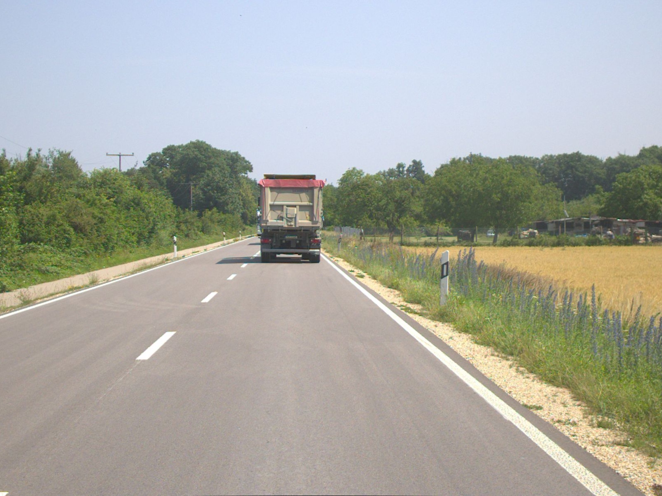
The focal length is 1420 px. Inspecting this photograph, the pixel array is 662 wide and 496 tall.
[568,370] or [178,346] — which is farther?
[178,346]

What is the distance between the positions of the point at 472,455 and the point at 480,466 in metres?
0.45

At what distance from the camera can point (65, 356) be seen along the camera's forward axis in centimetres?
1672

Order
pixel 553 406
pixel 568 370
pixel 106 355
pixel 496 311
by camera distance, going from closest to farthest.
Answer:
pixel 553 406 < pixel 568 370 < pixel 106 355 < pixel 496 311

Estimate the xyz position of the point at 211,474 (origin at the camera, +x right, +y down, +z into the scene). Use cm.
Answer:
(-73, 138, 869)

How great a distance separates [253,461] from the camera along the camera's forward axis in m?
9.11

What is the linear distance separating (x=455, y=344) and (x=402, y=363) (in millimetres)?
2899

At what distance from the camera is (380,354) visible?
1695 centimetres

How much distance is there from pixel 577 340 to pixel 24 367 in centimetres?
608

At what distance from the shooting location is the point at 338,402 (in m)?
12.3

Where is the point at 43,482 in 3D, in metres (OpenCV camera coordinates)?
(-1.69, 1.37, 8.30)

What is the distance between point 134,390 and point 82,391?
1.56ft

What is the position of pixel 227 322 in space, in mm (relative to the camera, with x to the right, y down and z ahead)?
(-1603, 1143, 21973)

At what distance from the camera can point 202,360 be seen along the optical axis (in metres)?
15.8

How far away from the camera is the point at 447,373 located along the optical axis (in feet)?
48.3

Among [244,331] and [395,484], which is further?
[244,331]

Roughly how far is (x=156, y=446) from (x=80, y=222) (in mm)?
54345

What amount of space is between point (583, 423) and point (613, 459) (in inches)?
72.5

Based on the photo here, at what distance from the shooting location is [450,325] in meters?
22.5

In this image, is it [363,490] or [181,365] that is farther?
[181,365]

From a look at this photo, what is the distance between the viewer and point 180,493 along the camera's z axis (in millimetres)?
8091

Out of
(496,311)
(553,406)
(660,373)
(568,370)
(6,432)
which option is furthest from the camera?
(496,311)

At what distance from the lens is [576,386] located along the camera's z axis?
14078 millimetres
